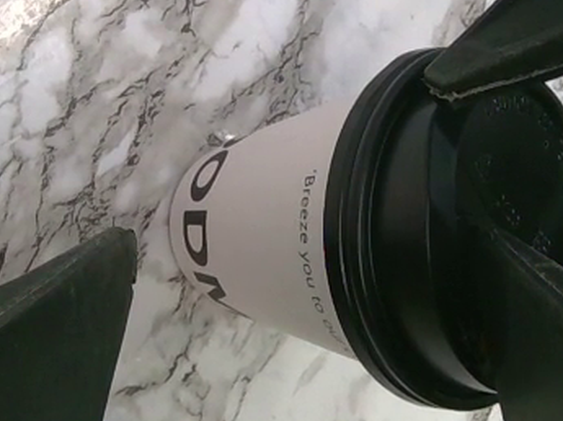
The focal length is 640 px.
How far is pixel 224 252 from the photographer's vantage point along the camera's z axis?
0.186 m

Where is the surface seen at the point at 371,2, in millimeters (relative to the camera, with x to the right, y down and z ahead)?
(43, -99, 296)

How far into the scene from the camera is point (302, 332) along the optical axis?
0.168 metres

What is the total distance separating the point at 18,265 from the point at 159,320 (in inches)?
1.98

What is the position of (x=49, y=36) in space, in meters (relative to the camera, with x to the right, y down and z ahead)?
(-0.075, -0.057, 0.209)

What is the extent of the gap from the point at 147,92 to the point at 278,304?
0.333 ft

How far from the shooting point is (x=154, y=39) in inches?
9.06

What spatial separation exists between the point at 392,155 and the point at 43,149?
0.399 feet

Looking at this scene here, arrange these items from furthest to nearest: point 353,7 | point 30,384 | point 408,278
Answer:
point 353,7
point 408,278
point 30,384

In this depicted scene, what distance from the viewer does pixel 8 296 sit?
4.18 inches

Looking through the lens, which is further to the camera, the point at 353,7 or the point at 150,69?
the point at 353,7

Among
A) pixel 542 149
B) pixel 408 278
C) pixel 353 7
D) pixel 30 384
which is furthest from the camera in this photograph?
pixel 353 7

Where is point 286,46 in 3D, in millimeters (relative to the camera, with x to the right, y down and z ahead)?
(2, -69, 265)

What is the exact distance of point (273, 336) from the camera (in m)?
0.254

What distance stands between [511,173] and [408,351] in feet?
0.159

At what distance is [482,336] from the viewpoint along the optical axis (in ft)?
0.446

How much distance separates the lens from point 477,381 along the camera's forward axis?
0.137 metres

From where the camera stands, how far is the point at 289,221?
0.153 m

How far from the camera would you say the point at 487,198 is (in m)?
0.142

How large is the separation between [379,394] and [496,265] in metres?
0.172

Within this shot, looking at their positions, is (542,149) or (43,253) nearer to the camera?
(542,149)

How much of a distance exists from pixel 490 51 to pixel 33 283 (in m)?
0.096

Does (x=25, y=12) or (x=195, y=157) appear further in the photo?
(x=195, y=157)
